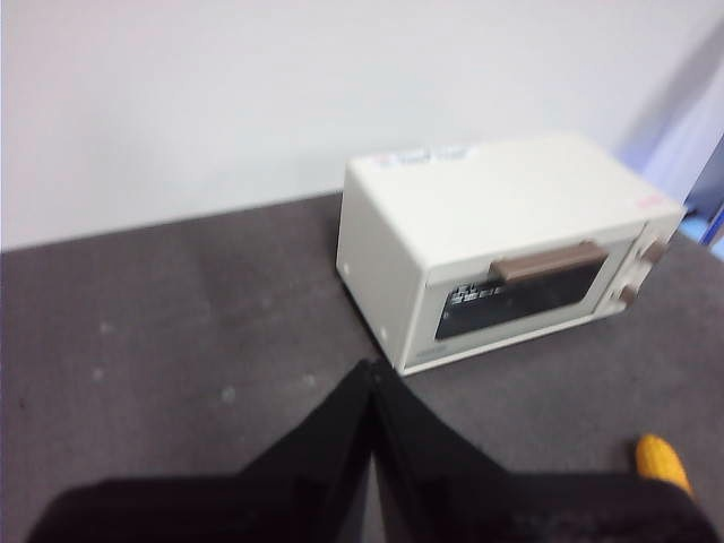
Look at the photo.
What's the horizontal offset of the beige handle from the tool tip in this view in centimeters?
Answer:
right 15.8 cm
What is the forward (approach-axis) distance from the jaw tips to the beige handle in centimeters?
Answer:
38.2 cm
